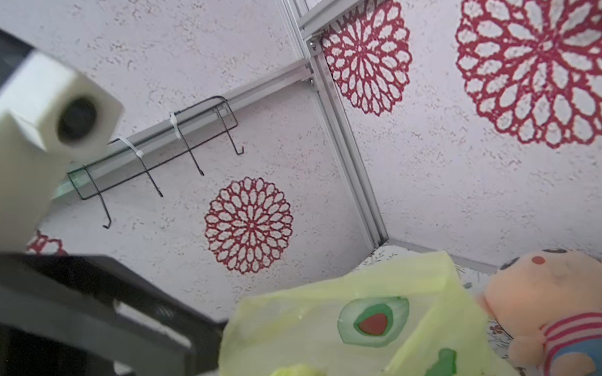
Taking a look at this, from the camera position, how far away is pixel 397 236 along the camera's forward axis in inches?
27.96

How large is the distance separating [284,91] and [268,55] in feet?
0.210

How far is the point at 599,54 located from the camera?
311 mm

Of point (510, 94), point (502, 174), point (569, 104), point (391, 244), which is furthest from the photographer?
point (391, 244)

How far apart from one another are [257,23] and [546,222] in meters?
0.542

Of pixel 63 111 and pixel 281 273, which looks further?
pixel 281 273

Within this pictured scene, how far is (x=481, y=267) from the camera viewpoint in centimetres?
51.5

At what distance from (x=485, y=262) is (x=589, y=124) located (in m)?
0.261

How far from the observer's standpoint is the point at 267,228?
0.647 meters

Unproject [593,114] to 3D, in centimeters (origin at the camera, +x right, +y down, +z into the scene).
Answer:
(29.9, -6.9, 33.3)

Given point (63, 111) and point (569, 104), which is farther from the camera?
point (569, 104)

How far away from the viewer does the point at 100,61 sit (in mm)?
519

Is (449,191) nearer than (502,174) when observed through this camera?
No

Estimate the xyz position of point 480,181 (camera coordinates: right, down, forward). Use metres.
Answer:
(0.264, -0.008, 0.478)

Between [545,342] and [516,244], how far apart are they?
21.8 centimetres

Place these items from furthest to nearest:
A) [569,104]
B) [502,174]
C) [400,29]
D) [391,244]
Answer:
[391,244] > [400,29] > [502,174] > [569,104]

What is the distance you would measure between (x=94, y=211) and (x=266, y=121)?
1.022 ft

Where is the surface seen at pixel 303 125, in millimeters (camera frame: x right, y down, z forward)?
(7, -111, 669)

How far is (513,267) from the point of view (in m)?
0.341

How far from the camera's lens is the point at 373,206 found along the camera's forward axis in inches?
28.50

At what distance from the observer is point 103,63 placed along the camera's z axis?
0.520 metres

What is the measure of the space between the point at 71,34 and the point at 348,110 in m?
0.449

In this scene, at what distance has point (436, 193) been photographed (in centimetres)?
56.1
